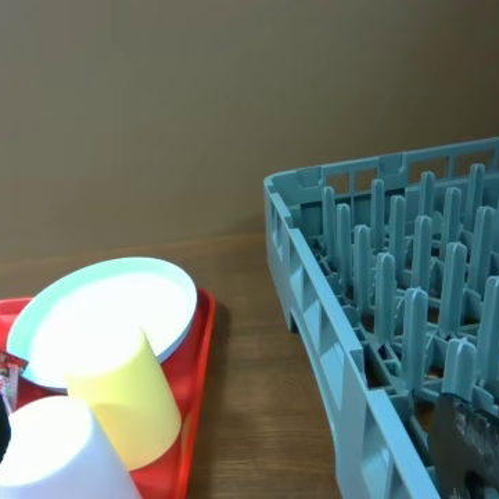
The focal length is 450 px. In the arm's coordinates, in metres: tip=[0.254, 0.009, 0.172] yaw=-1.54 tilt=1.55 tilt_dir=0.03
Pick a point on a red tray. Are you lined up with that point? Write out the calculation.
Red tray: at (161, 478)
Spot straight below the gripper: below the image
Offset right in the image: about -0.063 m
Offset up in the image: about 0.127 m
Image right, in the arm's axes = (cos(yaw), sin(yaw)) = (cos(-1.54), sin(-1.54)) = (0.031, -1.000)
Image up, in the arm's axes = (-sin(yaw), cos(yaw)) = (1.000, 0.031)
Move = offset right * image right + offset up * image up = -0.063 * (0.031, -1.000) + 0.127 * (1.000, 0.031) = (0.125, 0.067) m
Goal = tip + move = (0.254, 0.009) + (0.125, 0.067) = (0.379, 0.076) m
Distance to move = sqrt(0.125^2 + 0.067^2) = 0.142 m
Lined up (within 0.02 m)? 0.142 >= 0.02, so no
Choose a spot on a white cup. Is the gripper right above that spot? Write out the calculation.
White cup: at (60, 463)
Spot straight below the gripper: below the image
Offset right in the image: about -0.091 m
Offset up in the image: about 0.078 m
Image right, in the arm's axes = (cos(yaw), sin(yaw)) = (cos(-1.54), sin(-1.54)) = (0.031, -1.000)
Image up, in the arm's axes = (-sin(yaw), cos(yaw)) = (1.000, 0.031)
Move = offset right * image right + offset up * image up = -0.091 * (0.031, -1.000) + 0.078 * (1.000, 0.031) = (0.075, 0.093) m
Goal = tip + move = (0.254, 0.009) + (0.075, 0.093) = (0.329, 0.102) m
Distance to move = sqrt(0.075^2 + 0.093^2) = 0.119 m
Lined up (within 0.02 m)? 0.119 >= 0.02, so no
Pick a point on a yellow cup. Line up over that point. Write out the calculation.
Yellow cup: at (115, 379)
Spot straight below the gripper: below the image
Offset right in the image: about -0.079 m
Offset up in the image: about 0.144 m
Image right, in the arm's axes = (cos(yaw), sin(yaw)) = (cos(-1.54), sin(-1.54)) = (0.031, -1.000)
Image up, in the arm's axes = (-sin(yaw), cos(yaw)) = (1.000, 0.031)
Move = offset right * image right + offset up * image up = -0.079 * (0.031, -1.000) + 0.144 * (1.000, 0.031) = (0.142, 0.083) m
Goal = tip + move = (0.254, 0.009) + (0.142, 0.083) = (0.396, 0.092) m
Distance to move = sqrt(0.142^2 + 0.083^2) = 0.164 m
Lined up before moving (within 0.02 m)? 0.164 >= 0.02, so no
